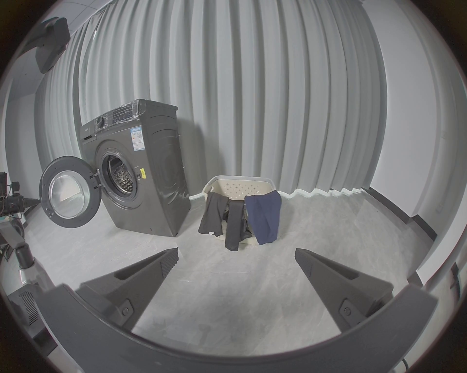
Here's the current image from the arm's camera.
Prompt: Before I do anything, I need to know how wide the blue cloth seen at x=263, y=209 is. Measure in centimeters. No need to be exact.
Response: Something like 15 cm.

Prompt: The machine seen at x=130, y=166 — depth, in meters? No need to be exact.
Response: That's 0.56 m.

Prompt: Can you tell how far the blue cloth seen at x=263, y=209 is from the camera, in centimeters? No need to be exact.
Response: Estimated at 56 cm.

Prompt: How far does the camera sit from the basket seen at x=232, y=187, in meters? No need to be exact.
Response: 0.86 m or so.

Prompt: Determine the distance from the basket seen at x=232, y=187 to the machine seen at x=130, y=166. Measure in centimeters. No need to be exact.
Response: Looks like 63 cm.

